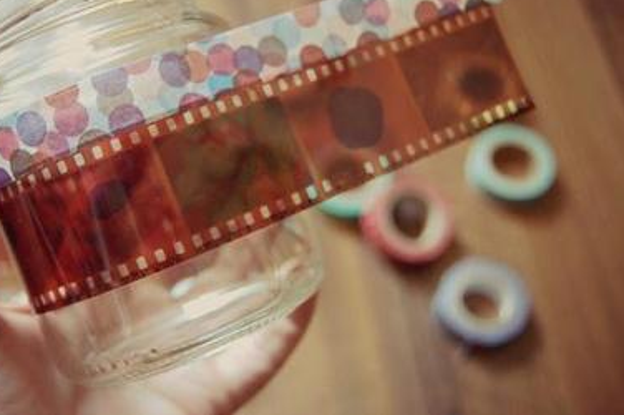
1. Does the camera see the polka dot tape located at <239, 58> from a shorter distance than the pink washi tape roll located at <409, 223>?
yes
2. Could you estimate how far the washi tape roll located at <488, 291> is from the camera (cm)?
48.6 centimetres
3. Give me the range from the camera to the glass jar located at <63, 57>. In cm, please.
37.8 centimetres
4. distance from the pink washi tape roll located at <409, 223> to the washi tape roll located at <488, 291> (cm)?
4.4 centimetres
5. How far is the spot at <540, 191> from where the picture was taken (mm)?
496 millimetres
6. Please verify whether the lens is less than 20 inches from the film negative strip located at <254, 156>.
yes
